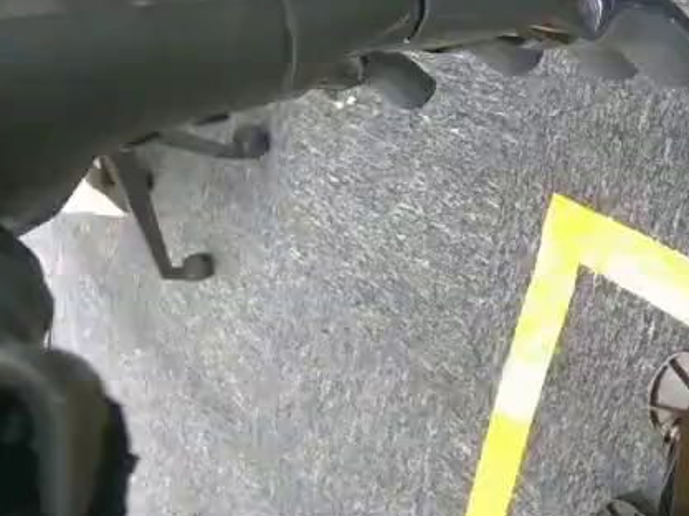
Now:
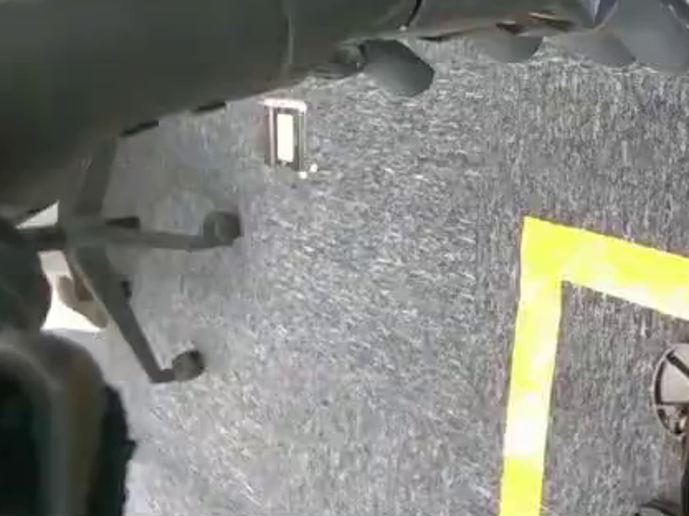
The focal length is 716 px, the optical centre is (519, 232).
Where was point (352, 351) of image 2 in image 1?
[360, 287]
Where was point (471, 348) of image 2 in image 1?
[477, 309]
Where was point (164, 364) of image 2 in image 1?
[175, 262]
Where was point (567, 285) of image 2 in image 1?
[584, 269]
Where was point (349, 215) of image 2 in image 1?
[378, 155]
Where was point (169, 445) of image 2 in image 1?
[169, 338]
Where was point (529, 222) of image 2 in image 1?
[557, 199]
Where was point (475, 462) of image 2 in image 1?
[461, 419]
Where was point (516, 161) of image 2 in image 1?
[555, 135]
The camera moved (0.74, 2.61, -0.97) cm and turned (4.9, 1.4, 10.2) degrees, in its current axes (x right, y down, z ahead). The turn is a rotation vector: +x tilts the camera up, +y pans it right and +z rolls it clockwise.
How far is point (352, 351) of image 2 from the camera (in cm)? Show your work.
Same point in image 1: (360, 287)
Lens distortion: small
With the camera's turn undone = (360, 287) rotated by (-4.9, -1.4, -10.2) degrees = (358, 379)
Parallax in y = 379 - 351 = 28 px
Pixels from centre = 379 - 232 = 147 px
Depth = (focal length × move down - pixels from centre × move ahead) / parallax = (716 × 2.61 - 147 × (-0.97)) / 28 = (1868.76 - (-142.59)) / 28 = 2011.35 / 28 = 71.8 cm
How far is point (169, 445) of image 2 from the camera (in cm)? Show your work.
Same point in image 1: (169, 338)
Lens distortion: small
With the camera's turn undone = (169, 338) rotated by (-4.9, -1.4, -10.2) degrees = (170, 467)
Parallax in y = 467 - 445 = 22 px
Pixels from centre = 467 - 232 = 235 px
Depth = (focal length × move down - pixels from centre × move ahead) / parallax = (716 × 2.61 - 235 × (-0.97)) / 22 = (1868.76 - (-227.95)) / 22 = 2096.71 / 22 = 95.3 cm
